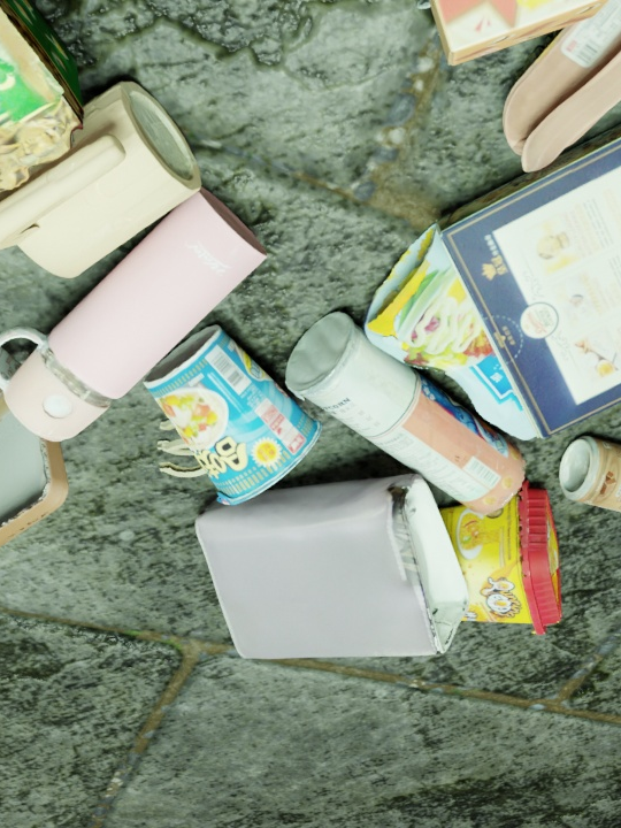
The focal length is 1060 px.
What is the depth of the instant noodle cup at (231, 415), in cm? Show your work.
Edge pixels: (158, 363), (280, 480)
True size parallel to the image plane ≈ 12.7 cm
Size in the image = √((280 - 158)² + (480 - 363)²) = 169 px
Distance = focal length × true size / size in the image = 1060 × 12.7 / 169 = 79.7 cm
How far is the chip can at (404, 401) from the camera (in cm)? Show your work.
Edge pixels: (300, 337), (510, 500)
True size parallel to the image plane ≈ 21.3 cm
Size in the image = √((510 - 300)² + (500 - 337)²) = 266 px
Distance = focal length × true size / size in the image = 1060 × 21.3 / 266 = 84.9 cm
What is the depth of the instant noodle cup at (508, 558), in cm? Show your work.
Edge pixels: (524, 482), (557, 622)
True size parallel to the image plane ≈ 13.1 cm
Size in the image = √((557 - 524)² + (622 - 482)²) = 144 px
Distance = focal length × true size / size in the image = 1060 × 13.1 / 144 = 96.4 cm
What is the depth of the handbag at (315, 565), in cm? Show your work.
Edge pixels: (207, 565), (460, 565)
True size parallel to the image plane ≈ 21.3 cm
Size in the image = 460 - 207 = 253 px
Distance = focal length × true size / size in the image = 1060 × 21.3 / 253 = 89.2 cm
